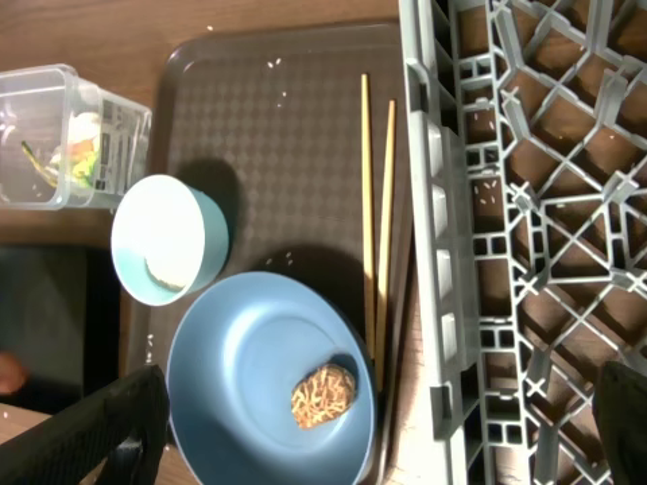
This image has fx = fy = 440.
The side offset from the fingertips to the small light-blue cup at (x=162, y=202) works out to 21.6 cm to the left.
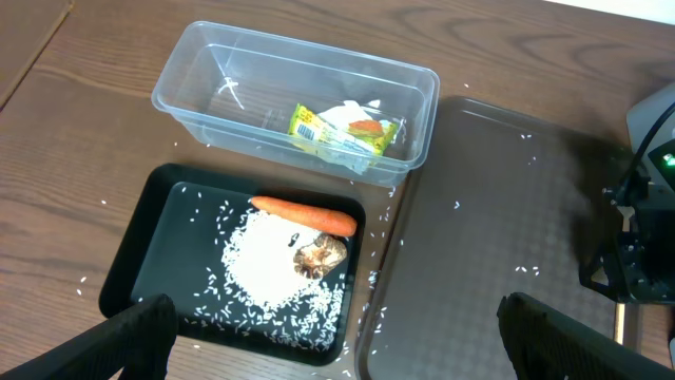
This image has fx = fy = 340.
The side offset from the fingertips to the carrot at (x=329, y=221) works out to 1.2 cm to the left.
